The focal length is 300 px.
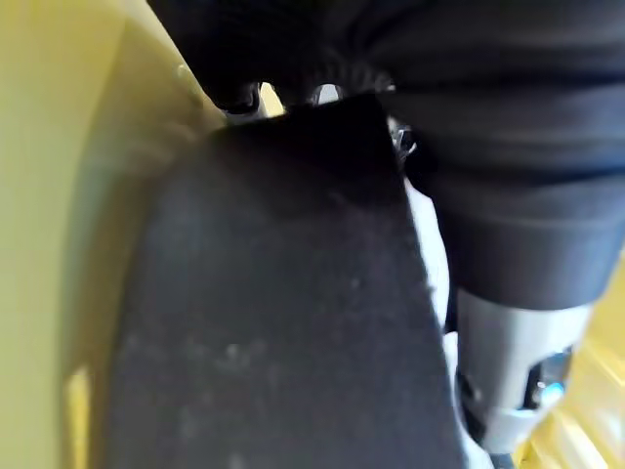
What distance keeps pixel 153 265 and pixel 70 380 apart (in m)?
0.038

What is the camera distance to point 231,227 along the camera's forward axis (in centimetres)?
8.7

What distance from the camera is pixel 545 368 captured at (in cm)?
6.9

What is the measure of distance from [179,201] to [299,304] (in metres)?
0.052

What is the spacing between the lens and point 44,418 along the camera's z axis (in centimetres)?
7.8

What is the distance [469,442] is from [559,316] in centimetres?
4.0

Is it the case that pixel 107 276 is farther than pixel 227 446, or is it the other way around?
pixel 107 276

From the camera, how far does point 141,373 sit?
0.078m

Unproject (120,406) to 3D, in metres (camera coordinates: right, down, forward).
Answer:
(-0.049, 0.039, 0.076)

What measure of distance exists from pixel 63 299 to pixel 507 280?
112 mm

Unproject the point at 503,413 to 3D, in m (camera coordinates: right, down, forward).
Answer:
(0.047, 0.041, 0.079)

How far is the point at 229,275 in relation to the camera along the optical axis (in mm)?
82

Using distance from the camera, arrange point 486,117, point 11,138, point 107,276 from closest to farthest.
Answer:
point 486,117 < point 11,138 < point 107,276

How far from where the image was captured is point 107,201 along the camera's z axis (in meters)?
0.098

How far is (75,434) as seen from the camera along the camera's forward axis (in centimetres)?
8.4

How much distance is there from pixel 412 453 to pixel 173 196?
3.67 inches

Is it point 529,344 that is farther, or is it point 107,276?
point 107,276

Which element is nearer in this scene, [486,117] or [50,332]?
[486,117]

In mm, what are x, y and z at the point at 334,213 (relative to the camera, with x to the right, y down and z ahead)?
(4, -10, 81)

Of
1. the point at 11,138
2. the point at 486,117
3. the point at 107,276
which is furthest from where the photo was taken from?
the point at 107,276

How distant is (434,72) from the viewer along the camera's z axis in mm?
51

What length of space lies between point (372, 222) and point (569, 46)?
0.047m

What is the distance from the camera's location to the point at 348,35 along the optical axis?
57 millimetres
